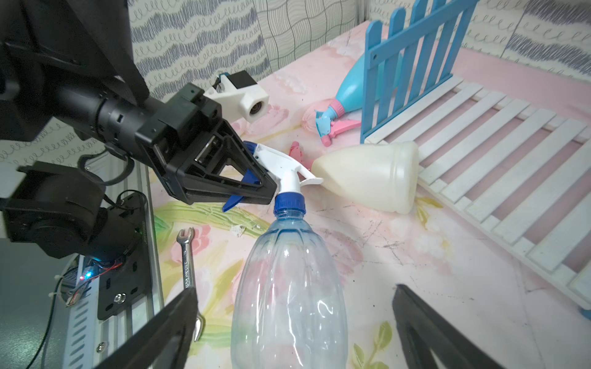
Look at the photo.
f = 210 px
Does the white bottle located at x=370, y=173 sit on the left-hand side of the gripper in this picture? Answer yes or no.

no

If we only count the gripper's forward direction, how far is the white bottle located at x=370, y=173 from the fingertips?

Approx. 0.154 m.

